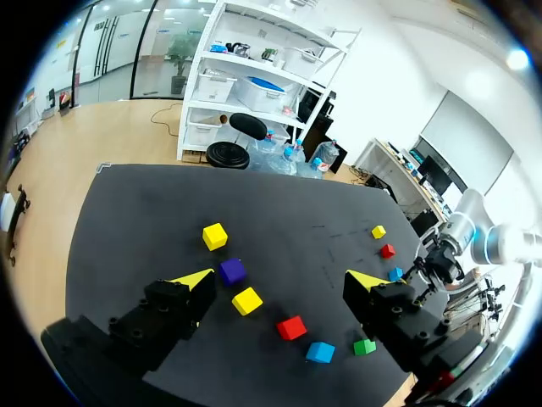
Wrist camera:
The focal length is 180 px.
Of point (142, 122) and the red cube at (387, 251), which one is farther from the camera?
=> Point (142, 122) is the more distant one.
